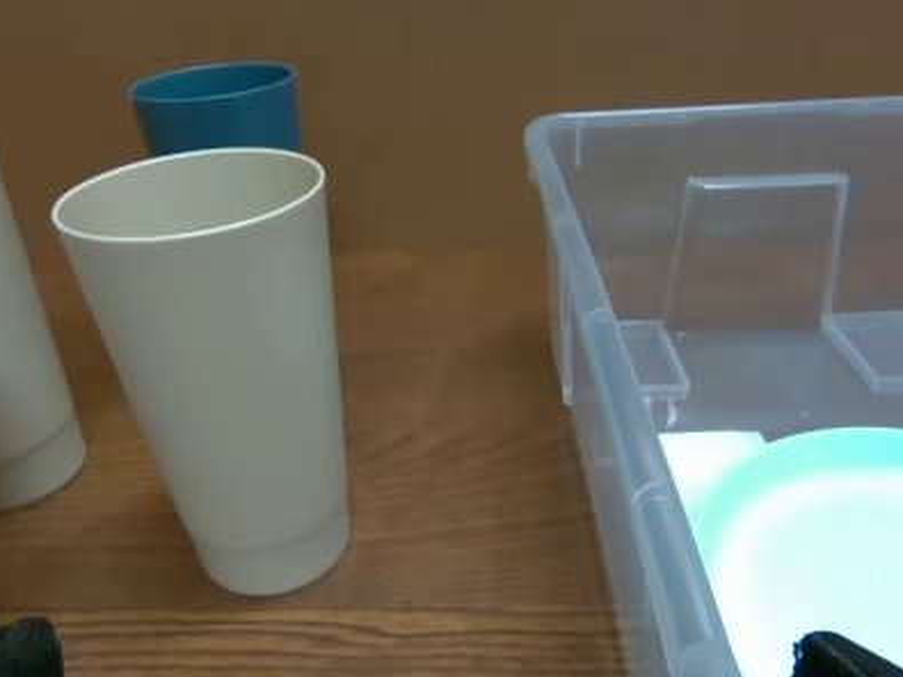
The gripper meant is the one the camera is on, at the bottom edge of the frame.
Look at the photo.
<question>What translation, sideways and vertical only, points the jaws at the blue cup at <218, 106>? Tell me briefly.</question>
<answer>Shift 4.2 in to the left and 1.6 in up.</answer>
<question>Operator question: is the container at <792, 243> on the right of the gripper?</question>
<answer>Yes.</answer>
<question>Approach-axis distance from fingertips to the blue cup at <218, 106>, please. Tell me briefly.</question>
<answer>I'd say 12.8 in.</answer>
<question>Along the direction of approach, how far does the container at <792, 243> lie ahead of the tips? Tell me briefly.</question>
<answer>Something like 14.0 in.</answer>
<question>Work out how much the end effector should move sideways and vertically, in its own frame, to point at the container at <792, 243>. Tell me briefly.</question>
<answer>Go 8.2 in to the right and 1.5 in down.</answer>
